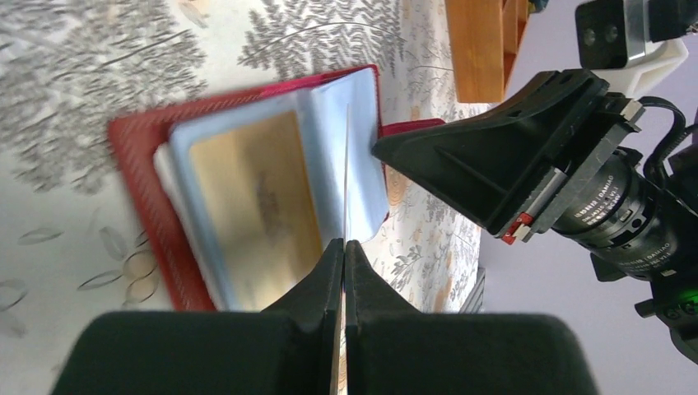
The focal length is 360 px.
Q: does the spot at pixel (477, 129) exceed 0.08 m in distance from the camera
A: Yes
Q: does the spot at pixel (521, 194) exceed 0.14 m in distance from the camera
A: Yes
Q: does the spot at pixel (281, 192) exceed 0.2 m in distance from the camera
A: No
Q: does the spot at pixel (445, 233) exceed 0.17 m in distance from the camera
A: Yes
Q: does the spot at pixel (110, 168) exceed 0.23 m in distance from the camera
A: No
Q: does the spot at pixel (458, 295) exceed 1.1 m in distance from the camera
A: No
